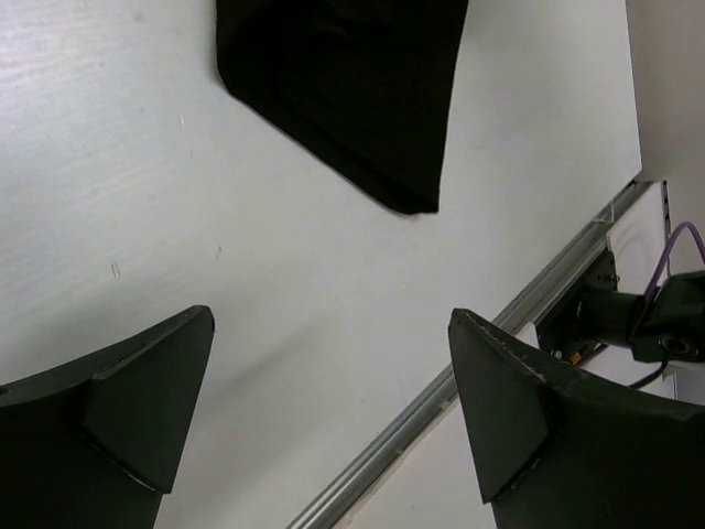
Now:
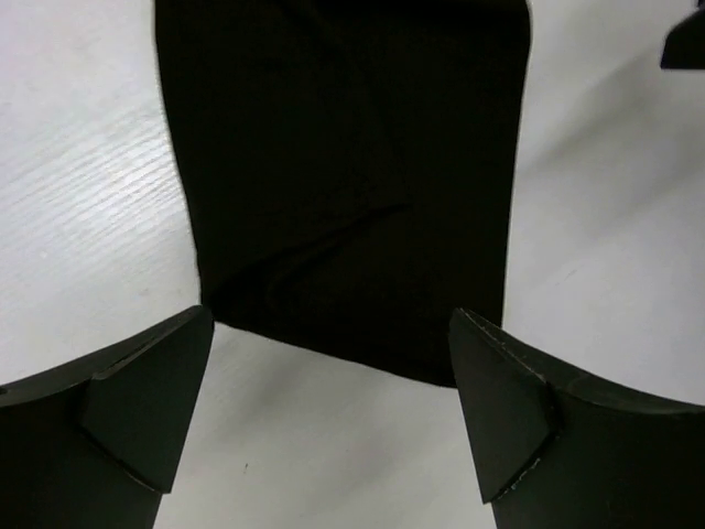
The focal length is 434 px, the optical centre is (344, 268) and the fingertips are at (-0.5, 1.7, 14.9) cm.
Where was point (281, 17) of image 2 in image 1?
out of view
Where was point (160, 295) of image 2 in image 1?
[156, 30]
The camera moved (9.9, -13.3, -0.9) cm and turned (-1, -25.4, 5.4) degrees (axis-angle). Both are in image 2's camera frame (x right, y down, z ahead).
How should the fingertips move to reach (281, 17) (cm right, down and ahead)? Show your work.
Match in image 1: out of view, so can't triangulate
Estimated depth ≈ 23.9 cm
Right of the camera ≈ -3.5 cm
Down from the camera ≈ -14.0 cm
Offset = (right, down, depth) − fingertips = (-3.5, -14.0, 23.9) − (-0.5, 1.7, 14.9) = (-3.0, -15.7, 9.0) cm
Is that point where the fingertips would close? no
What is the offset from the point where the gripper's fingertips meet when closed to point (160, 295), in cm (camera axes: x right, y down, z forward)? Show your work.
Match in image 1: (156, 30)
Lens distortion: small
Corrected for the turn = (156, 30) rotated by (1, 25.4, -5.4) degrees = (338, 51)
Disparity in y = 51 − 295 = -244 px
Pixels from centre = 51 − 268 = -217 px
Depth = (focal length × move down − pixels from centre × move ahead) / disparity = (434 × (-13.3) − (-217) × (-0.9)) / (-244) = (-5772.2 − 195.3) / (-244) = -5967.5 / (-244) = 24.5 cm
Right of the camera = (x − centre x) × depth / focal length = (160 − 344) × 24.5 / 434 = -10.4 cm
Down from the camera = (y − centre y) × depth / focal length = (295 − 268) × 24.5 / 434 = 1.5 cm
Offset = (right, down, depth) − fingertips = (-10.4, 1.5, 24.5) − (-0.5, 1.7, 14.9) = (-9.9, -0.2, 9.6) cm
Is that point where the fingertips would close? no
